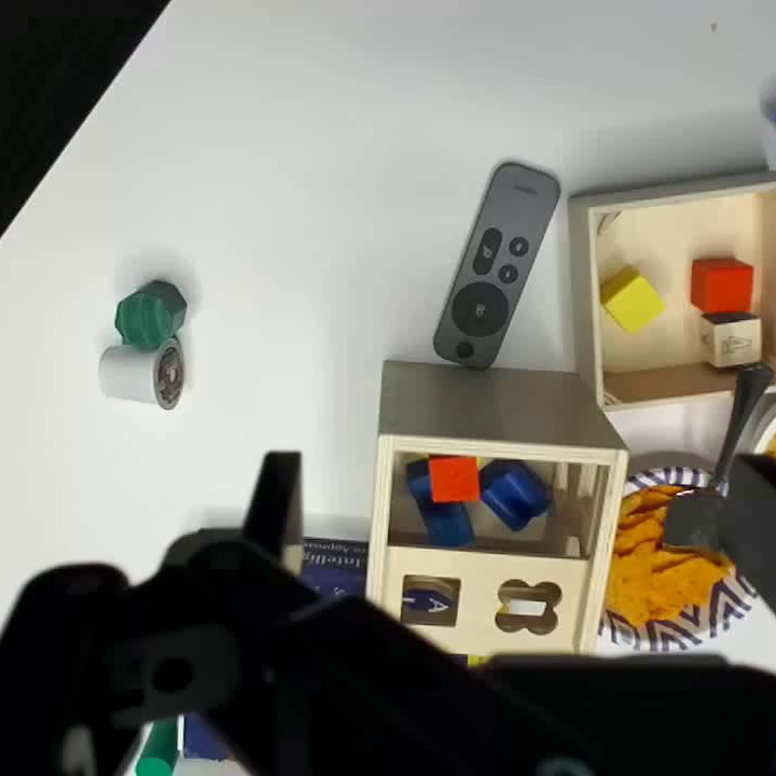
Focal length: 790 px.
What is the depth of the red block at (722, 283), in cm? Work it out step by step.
Actual size ≈ 3.5 cm
Edge pixels: (722, 258), (722, 312)
Size in pixels = 312 − 258 = 54 px
Distance from the camera = focal length × actual size / size in pixels = 790 × 3.5 / 54 = 51.2 cm
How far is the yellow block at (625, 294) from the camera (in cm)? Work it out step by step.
Actual size ≈ 3.8 cm
Edge pixels: (610, 278), (649, 321)
Size in pixels = √((649 − 610)² + (321 − 278)²) = 58 px
Distance from the camera = focal length × actual size / size in pixels = 790 × 3.8 / 58 = 51.8 cm
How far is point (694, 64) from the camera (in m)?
0.50
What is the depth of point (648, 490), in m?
0.57
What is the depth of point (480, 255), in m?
0.54
